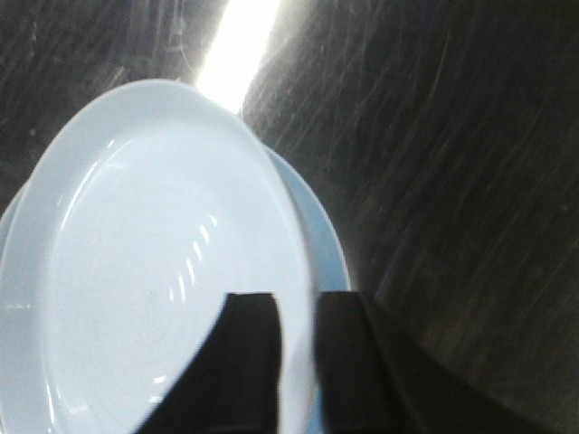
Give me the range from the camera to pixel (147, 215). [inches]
Its depth is about 7.3 in.
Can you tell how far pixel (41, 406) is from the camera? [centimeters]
Close to 20.3 cm.
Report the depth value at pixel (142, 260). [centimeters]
It's roughly 18.8 cm from the lens.
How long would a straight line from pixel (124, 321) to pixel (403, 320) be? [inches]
roughly 4.7 in
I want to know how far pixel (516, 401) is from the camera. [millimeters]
I'd say 181 mm.
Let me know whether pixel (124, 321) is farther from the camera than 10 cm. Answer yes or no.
yes
